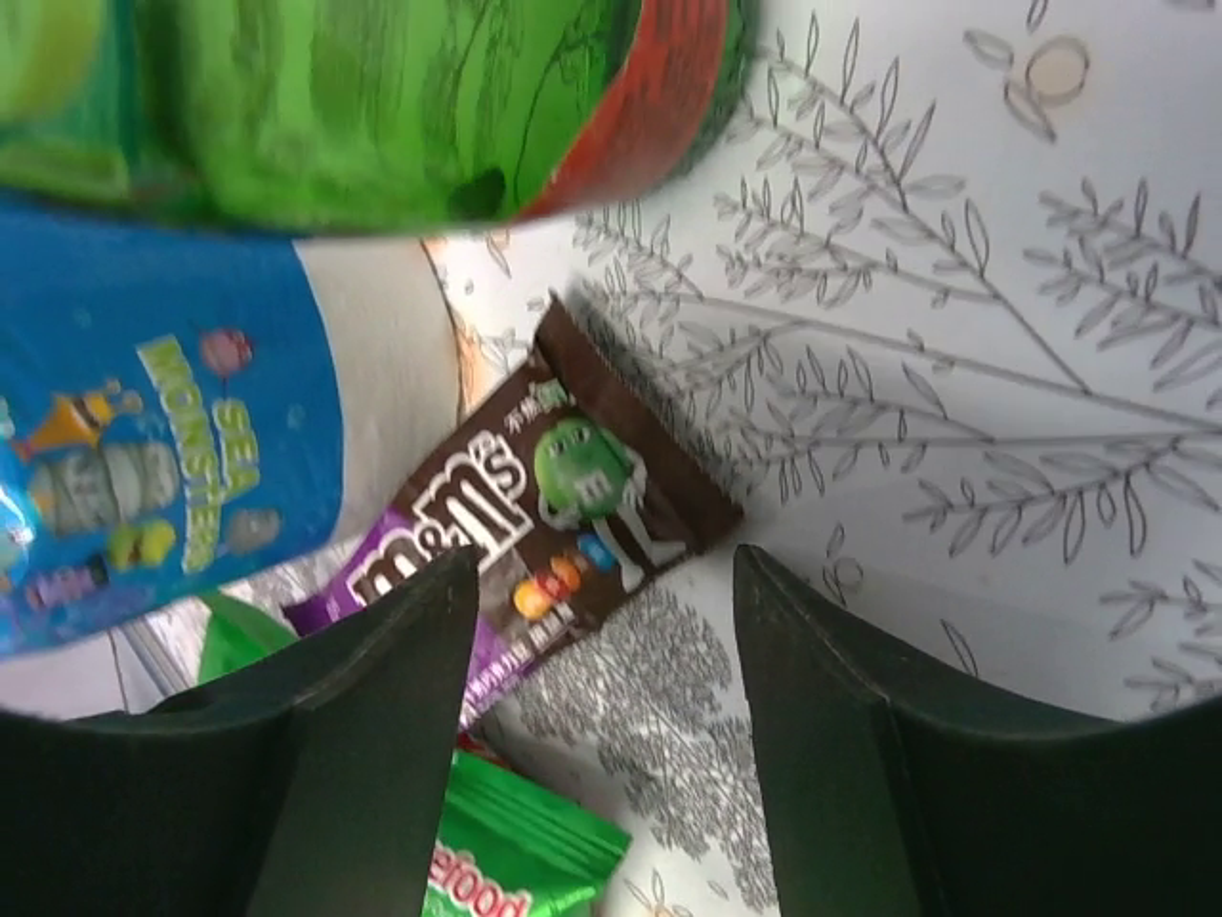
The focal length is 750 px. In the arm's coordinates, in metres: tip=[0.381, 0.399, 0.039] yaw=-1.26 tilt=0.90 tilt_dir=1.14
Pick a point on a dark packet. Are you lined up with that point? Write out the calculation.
Dark packet: at (562, 476)
Spot straight below the gripper: (640, 547)
Gap right in the picture ≈ -0.018 m
Gap up in the picture ≈ 0.012 m
Picture right, in the arm's axes = (cos(yaw), sin(yaw)) = (cos(-1.26), sin(-1.26)) = (0.306, -0.952)
Picture up, in the arm's axes = (-sin(yaw), cos(yaw)) = (0.952, 0.306)
Move = gap right * picture right + gap up * picture up = -0.018 * (0.306, -0.952) + 0.012 * (0.952, 0.306) = (0.006, 0.021) m
New position = tip + move = (0.381, 0.399) + (0.006, 0.021) = (0.387, 0.420) m
Distance to move = sqrt(0.006^2 + 0.021^2) = 0.022 m
Lined up (within 0.02 m)? 0.022 >= 0.02, so no
